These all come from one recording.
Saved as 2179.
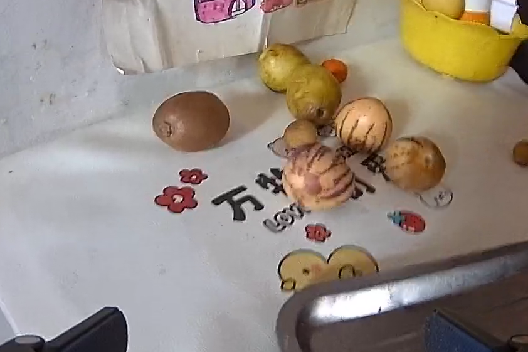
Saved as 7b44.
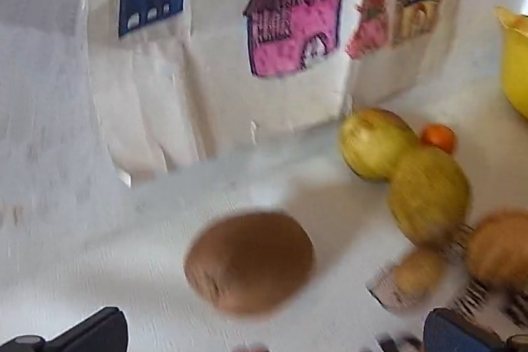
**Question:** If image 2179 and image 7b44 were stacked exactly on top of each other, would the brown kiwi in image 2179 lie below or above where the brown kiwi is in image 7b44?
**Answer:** above

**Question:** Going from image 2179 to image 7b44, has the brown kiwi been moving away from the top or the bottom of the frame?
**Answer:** the top

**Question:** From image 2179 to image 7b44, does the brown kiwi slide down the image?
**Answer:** yes

